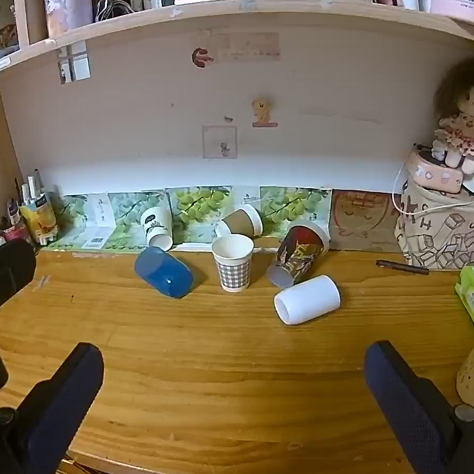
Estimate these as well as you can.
<question>When pixel columns are numbered from the left, which object has the smaller column index, the printed cup at pixel x=234, y=249 or the white cup at pixel x=155, y=219?</question>
<answer>The white cup</answer>
<question>From the camera's view, which side of the printed cup at pixel x=234, y=249 should I push, right or left, to slide it away from the white cup at pixel x=155, y=219?</question>
<answer>Left</answer>
